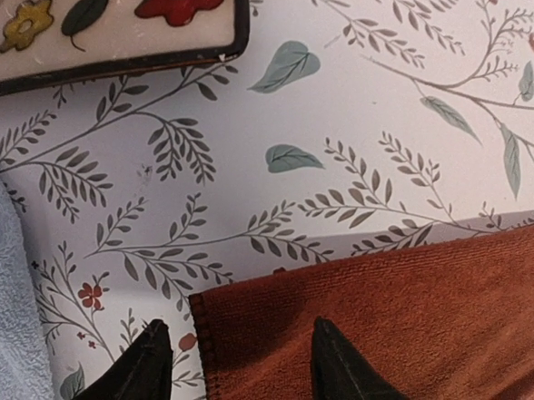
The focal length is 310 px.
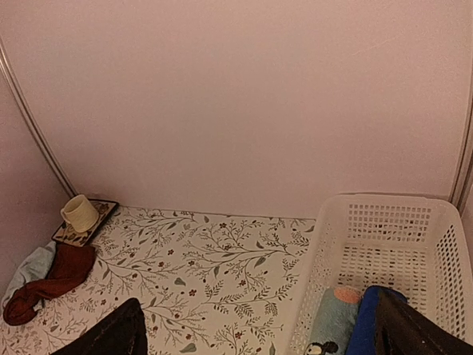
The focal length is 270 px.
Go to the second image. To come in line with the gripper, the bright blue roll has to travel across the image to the left.
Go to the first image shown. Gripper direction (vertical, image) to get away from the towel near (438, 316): up.
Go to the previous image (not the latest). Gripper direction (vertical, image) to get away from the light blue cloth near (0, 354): up.
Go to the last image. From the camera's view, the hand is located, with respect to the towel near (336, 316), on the left.
